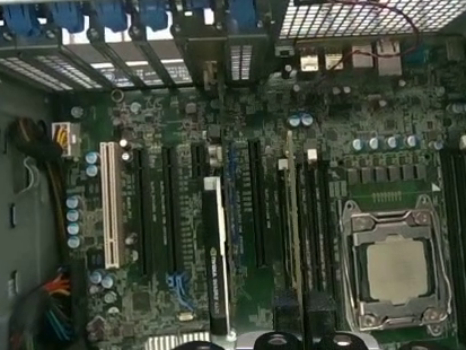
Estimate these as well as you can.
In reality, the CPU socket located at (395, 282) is 7.2 centimetres wide.
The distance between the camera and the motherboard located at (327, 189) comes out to 32.7 centimetres.
